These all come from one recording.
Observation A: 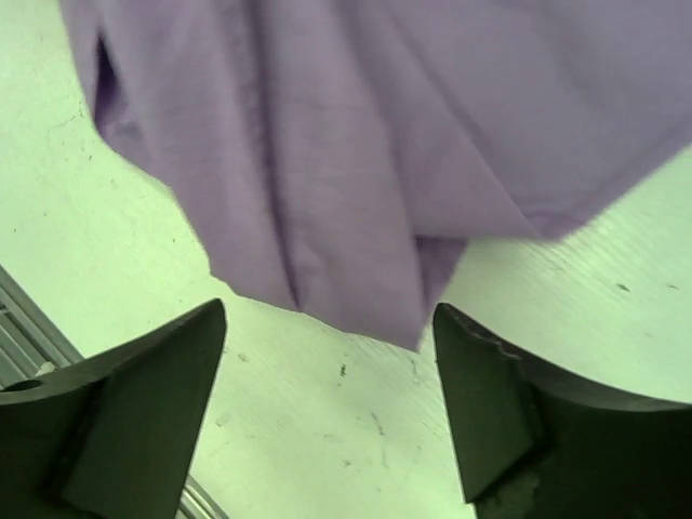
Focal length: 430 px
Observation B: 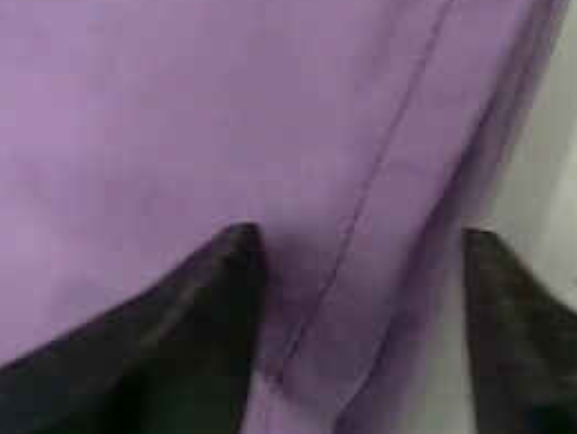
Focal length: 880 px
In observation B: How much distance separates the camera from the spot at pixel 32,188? Roughly 18.3 centimetres.
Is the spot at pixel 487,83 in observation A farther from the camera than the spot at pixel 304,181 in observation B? Yep.
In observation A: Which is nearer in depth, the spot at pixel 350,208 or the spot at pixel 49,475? The spot at pixel 49,475.
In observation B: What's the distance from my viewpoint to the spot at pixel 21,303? Roughly 19.6 centimetres.
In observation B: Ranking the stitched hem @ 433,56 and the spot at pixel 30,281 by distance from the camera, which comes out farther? The spot at pixel 30,281.
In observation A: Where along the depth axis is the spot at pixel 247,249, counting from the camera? Roughly 22.9 centimetres.
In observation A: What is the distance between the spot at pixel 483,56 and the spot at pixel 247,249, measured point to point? Roughly 16.2 centimetres.
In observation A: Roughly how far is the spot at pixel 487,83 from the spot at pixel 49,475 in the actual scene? Roughly 23.6 centimetres.
